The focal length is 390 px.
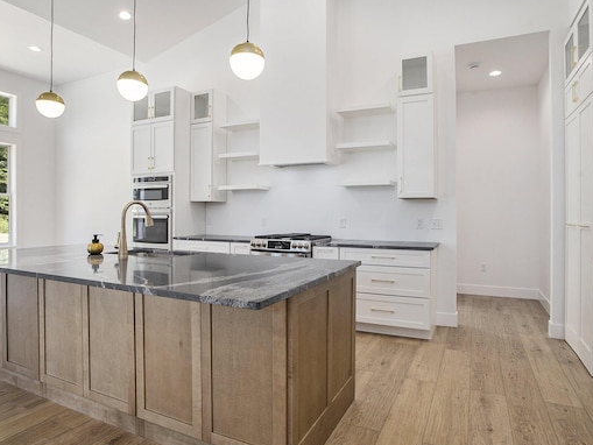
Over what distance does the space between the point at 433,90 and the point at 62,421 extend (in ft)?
12.7

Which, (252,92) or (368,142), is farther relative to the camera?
(252,92)

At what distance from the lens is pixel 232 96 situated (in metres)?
5.06

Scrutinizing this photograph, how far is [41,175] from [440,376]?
6757 millimetres

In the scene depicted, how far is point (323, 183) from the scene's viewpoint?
4495 millimetres

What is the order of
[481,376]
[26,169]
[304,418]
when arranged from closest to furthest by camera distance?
[304,418] < [481,376] < [26,169]

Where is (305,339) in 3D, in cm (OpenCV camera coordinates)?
(4, 52, 172)

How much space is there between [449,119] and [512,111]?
184 cm

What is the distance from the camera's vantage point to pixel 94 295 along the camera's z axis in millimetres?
2083

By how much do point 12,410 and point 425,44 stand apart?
4.57m

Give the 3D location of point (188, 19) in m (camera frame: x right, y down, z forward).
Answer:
(-1.38, -2.59, 4.92)

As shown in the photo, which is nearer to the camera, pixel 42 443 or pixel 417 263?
pixel 42 443

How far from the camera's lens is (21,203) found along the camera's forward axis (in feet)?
20.6

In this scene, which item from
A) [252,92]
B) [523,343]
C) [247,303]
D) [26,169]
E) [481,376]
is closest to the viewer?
[247,303]

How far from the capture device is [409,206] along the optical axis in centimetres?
408

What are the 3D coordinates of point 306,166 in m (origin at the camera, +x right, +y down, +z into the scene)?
(0.13, -0.67, 4.56)

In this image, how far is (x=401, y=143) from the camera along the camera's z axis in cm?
378

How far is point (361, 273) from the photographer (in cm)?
374

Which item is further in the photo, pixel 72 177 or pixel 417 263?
pixel 72 177

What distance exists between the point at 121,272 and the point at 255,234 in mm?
2971

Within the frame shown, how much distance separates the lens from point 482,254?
210 inches

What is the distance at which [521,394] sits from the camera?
246 centimetres

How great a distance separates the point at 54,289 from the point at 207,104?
10.9 ft
